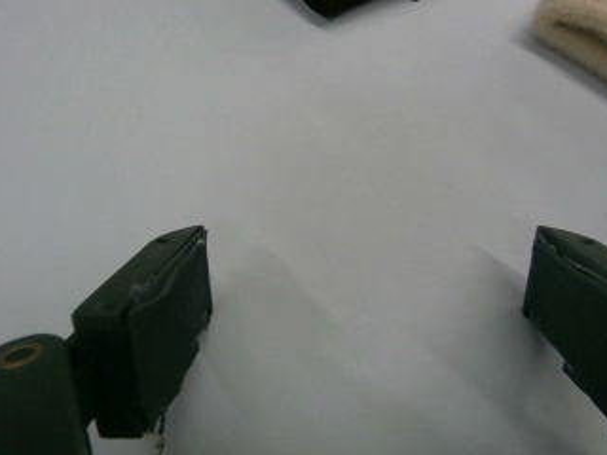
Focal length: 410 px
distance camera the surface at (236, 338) Estimated at 10.4 cm.
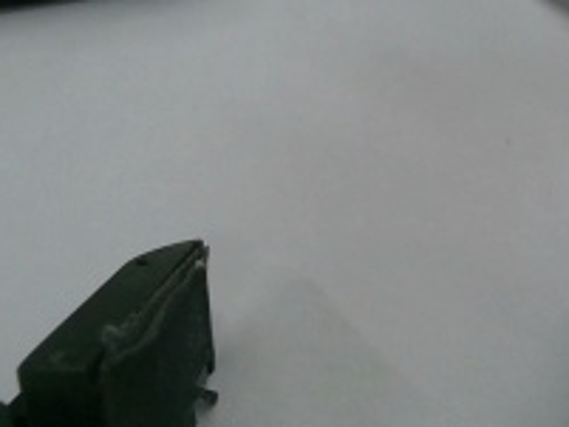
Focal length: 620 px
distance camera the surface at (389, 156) Estimated at 12.7 cm.
